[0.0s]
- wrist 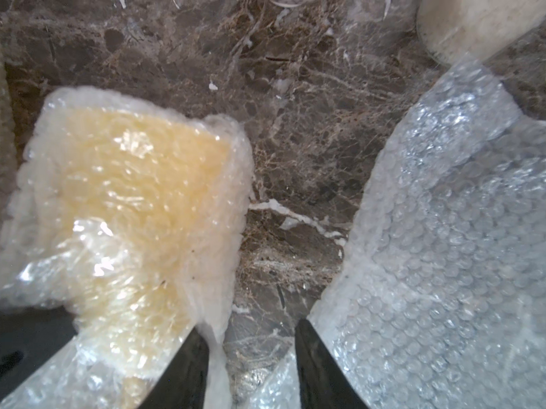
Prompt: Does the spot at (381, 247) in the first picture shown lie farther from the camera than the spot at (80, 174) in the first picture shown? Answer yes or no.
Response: Yes

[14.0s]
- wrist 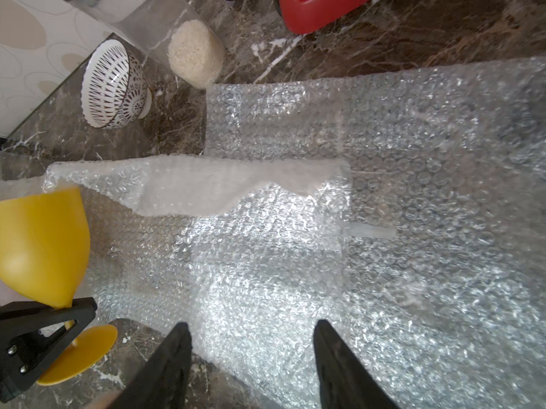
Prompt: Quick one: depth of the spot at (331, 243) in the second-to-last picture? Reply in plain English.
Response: 170 millimetres.

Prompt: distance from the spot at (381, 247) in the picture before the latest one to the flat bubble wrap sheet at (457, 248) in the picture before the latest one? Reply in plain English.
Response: My estimate is 48 millimetres.

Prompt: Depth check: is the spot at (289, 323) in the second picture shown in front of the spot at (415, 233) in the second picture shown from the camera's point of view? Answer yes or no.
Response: No

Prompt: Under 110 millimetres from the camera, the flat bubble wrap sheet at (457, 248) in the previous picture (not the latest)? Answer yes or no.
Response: No

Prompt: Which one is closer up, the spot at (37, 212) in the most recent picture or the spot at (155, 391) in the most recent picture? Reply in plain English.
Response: It looks like the spot at (155, 391) in the most recent picture is nearer.

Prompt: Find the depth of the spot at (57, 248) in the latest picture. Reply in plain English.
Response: Roughly 201 millimetres.

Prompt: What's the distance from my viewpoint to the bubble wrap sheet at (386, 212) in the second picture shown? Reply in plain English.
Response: The bubble wrap sheet at (386, 212) in the second picture shown sits about 206 millimetres away.

